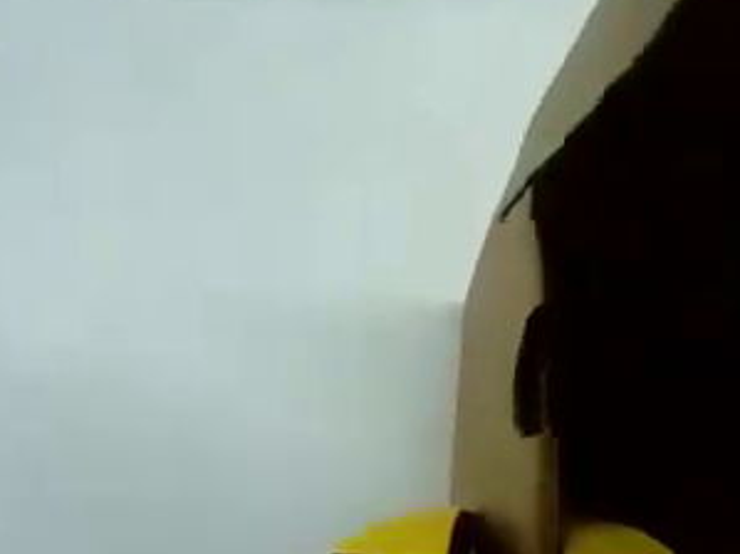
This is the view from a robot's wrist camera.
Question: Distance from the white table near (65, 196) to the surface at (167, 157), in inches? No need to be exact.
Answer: Approximately 2 inches

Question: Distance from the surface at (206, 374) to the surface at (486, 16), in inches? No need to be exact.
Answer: Approximately 13 inches

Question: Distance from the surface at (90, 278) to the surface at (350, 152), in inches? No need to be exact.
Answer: Approximately 5 inches

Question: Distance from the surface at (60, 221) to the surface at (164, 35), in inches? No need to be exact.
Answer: Approximately 6 inches

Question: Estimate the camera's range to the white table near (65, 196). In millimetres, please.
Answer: Approximately 226 millimetres

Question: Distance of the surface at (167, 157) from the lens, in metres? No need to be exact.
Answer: Approximately 0.24 metres

